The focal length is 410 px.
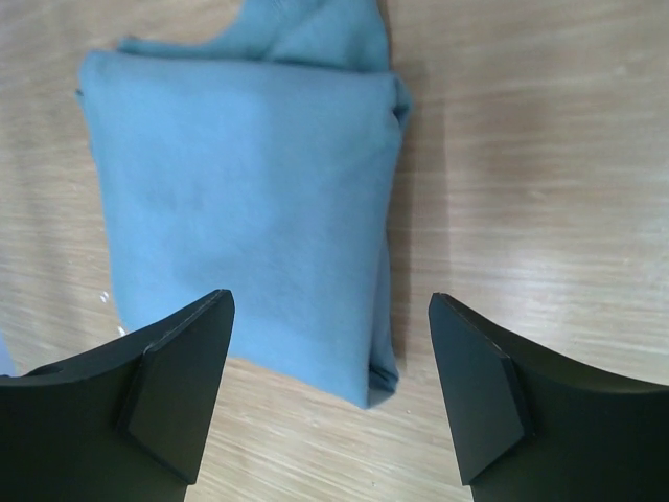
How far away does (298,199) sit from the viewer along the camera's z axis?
208 mm

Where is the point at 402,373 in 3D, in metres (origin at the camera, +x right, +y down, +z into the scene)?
(0.043, 0.079, 0.263)

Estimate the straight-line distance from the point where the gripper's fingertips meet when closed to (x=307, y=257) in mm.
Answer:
63

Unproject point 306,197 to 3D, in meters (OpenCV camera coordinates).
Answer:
(-0.015, -0.027, 0.205)

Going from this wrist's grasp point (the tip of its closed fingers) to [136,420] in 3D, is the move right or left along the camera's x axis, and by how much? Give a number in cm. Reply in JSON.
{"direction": "left", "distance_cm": 3.6}

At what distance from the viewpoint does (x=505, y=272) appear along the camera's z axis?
210mm

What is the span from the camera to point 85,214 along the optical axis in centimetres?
39.6

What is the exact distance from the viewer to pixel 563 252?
19.3cm

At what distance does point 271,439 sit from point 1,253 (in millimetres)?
446

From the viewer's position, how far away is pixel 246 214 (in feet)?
0.75

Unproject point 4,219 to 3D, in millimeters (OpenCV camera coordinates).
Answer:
(-402, -38, 491)

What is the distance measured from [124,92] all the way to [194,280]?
0.423 feet

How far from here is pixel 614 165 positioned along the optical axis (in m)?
0.17

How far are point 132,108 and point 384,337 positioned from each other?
0.21 metres

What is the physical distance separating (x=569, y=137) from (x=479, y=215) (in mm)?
53

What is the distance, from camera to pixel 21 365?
616 millimetres

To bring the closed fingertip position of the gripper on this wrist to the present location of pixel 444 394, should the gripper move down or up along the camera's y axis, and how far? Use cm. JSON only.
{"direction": "down", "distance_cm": 2.7}

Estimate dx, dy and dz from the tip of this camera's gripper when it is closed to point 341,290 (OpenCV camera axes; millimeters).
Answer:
(5, 1, 52)

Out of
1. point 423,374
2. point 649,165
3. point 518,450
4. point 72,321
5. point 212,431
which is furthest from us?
point 72,321

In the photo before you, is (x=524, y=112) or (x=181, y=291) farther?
(x=181, y=291)

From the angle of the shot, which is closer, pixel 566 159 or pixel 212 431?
pixel 566 159

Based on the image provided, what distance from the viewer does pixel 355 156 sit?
0.19 meters

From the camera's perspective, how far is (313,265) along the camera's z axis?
0.682ft

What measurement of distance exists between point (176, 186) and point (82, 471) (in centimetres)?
21.3

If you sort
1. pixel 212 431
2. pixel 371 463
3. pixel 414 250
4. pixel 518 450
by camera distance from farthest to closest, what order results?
1. pixel 212 431
2. pixel 371 463
3. pixel 414 250
4. pixel 518 450

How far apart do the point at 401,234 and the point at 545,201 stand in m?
0.07

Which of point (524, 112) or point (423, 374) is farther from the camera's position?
point (423, 374)
